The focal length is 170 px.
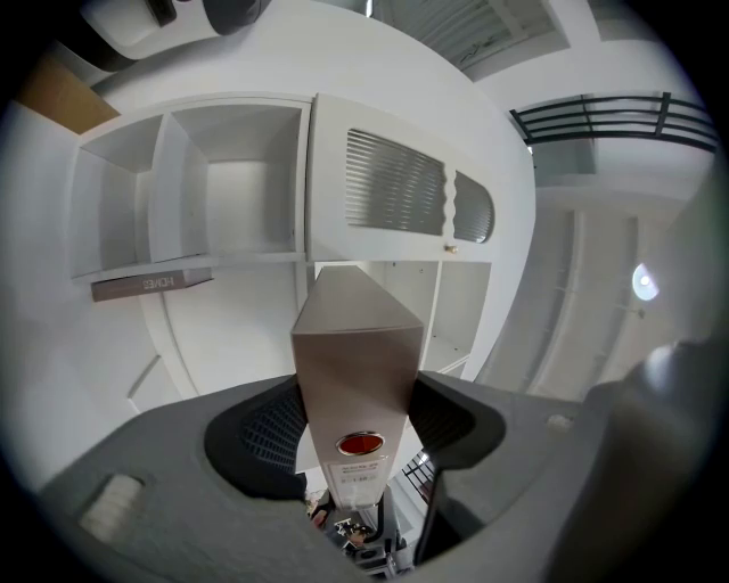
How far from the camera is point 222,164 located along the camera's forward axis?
1.090 feet

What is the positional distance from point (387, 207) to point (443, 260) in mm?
202

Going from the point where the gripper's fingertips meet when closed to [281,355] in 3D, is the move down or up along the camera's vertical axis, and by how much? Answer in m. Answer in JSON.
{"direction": "down", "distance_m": 0.178}

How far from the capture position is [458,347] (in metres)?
0.699

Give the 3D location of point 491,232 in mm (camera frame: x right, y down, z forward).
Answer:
(441, -200, 498)

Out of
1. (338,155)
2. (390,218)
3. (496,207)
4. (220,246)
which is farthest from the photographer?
(496,207)

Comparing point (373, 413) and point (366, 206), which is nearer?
point (373, 413)

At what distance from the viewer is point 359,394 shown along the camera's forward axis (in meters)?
0.077

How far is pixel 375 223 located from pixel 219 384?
72.9 cm

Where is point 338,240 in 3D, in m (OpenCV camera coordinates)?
(-0.041, -0.083, 0.278)

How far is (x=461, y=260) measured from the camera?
1.454 ft

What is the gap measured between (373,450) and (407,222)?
0.356 meters

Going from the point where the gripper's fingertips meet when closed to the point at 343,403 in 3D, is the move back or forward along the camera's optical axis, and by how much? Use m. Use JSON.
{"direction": "back", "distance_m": 0.033}

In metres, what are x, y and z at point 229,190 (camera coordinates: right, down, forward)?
(-0.371, -0.277, 0.365)

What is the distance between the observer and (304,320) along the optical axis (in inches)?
3.09

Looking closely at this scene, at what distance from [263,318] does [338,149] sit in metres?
0.498

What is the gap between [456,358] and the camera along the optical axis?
24.89 inches

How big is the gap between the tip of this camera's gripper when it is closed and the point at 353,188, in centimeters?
28.1

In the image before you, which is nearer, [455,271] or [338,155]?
[338,155]

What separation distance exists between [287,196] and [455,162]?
47.2cm

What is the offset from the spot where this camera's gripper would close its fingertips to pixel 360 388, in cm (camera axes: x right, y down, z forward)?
(-0.9, -0.6, -3.4)

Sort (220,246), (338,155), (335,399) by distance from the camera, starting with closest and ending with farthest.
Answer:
(335,399)
(338,155)
(220,246)

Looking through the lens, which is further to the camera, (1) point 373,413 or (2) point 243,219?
(2) point 243,219

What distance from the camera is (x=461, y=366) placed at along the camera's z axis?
674mm

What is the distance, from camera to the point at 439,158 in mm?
332

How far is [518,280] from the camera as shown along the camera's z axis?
4.701 ft

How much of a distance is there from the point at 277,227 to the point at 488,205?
0.670m
